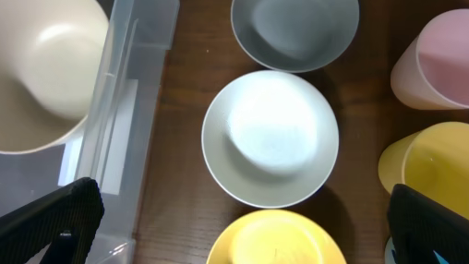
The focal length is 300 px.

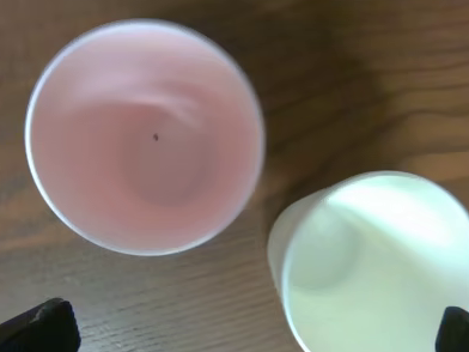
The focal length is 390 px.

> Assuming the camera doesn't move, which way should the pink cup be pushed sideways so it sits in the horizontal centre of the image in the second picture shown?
Right
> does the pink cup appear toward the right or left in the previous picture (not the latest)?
Right
